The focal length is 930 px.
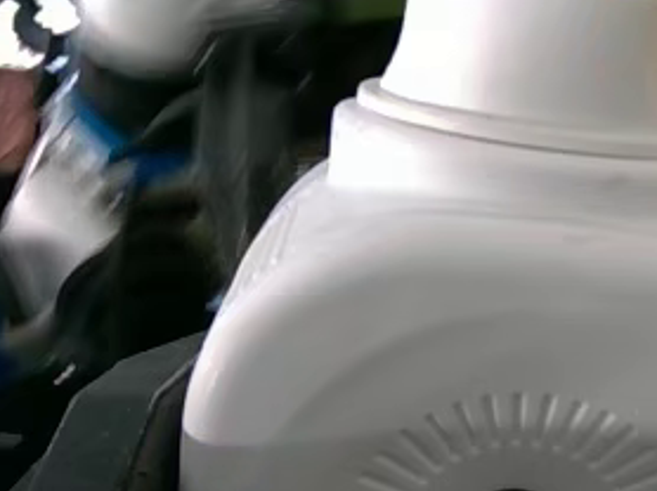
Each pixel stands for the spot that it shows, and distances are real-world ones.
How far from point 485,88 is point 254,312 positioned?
2.5 centimetres

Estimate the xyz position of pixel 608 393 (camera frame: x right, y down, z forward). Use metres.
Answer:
(0.022, 0.011, 0.070)

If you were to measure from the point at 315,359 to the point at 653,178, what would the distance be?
3.0 cm

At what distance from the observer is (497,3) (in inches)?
2.75

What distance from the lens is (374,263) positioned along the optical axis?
6.8 centimetres

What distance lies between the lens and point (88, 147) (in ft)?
1.061

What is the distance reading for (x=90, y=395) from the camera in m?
0.081

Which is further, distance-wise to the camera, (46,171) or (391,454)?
(46,171)

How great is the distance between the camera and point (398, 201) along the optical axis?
0.240 ft

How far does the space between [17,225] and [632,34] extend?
310mm

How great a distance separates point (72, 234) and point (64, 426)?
0.883 feet

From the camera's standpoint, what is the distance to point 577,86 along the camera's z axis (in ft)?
0.229

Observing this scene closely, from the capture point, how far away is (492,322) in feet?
0.226

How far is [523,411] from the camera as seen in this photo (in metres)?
0.071

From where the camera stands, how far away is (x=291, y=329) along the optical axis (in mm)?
69

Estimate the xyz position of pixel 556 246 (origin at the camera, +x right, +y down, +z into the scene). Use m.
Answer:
(0.017, 0.000, 0.068)

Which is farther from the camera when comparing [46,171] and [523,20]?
[46,171]

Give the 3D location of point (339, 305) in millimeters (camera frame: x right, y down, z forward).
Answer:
(1, 4, 69)

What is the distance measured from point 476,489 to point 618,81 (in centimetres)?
3.4
